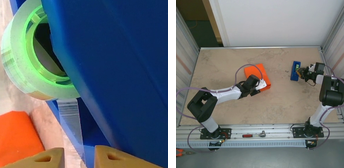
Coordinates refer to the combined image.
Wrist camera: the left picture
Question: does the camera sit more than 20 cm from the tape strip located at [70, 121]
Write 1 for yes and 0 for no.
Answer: 0

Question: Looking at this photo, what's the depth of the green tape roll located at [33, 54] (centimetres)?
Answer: Around 8.5 cm.

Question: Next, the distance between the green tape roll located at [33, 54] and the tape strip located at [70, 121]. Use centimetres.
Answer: It comes to 3.3 cm.

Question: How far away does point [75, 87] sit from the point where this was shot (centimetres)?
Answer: Maybe 8.7 cm.

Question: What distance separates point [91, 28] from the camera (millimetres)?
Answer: The depth is 82 mm.

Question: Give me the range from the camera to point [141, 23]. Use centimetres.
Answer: Roughly 9.1 cm.

